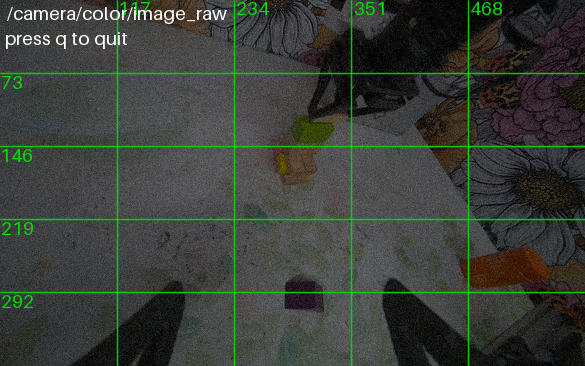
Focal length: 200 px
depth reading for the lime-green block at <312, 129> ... 30.7 cm.
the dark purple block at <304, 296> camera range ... 26.4 cm.
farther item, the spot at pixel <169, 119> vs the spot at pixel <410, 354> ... The spot at pixel <169, 119>.
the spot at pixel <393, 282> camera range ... 9.0 cm.
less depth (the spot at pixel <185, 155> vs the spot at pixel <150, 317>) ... The spot at pixel <150, 317>.
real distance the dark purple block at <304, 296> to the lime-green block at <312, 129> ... 21.4 cm.
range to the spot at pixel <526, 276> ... 35.1 cm.
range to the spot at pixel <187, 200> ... 29.0 cm.
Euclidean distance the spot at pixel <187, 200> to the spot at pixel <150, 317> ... 23.6 cm.
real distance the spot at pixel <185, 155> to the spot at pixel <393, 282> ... 31.7 cm.
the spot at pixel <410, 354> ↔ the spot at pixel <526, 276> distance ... 46.3 cm.
